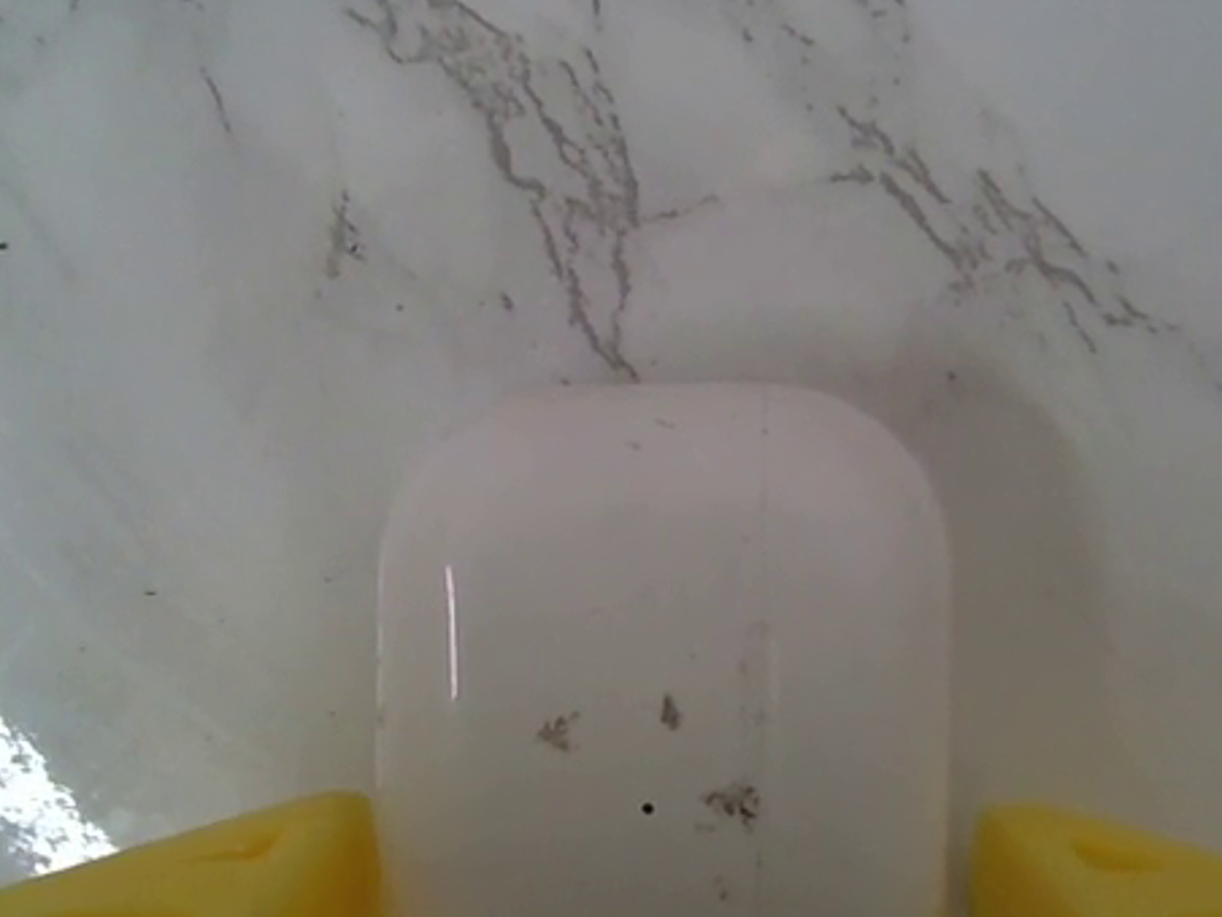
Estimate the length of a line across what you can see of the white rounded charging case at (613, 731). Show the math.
Real size ≈ 4.4 cm
Endpoints: (377, 731), (950, 731)
Size in the image = 950 - 377 = 573 px
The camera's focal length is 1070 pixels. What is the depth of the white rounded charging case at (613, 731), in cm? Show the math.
Distance from the camera = focal length · real size / size in the image = 1070 · 4.4 / 573 = 8.2 cm
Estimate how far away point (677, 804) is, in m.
0.078
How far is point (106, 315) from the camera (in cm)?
9.8
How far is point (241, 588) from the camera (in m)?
0.098
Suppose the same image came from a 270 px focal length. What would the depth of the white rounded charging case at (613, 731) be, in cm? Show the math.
Distance from the camera = focal length · real size / size in the image = 270 · 4.4 / 573 = 2.1 cm
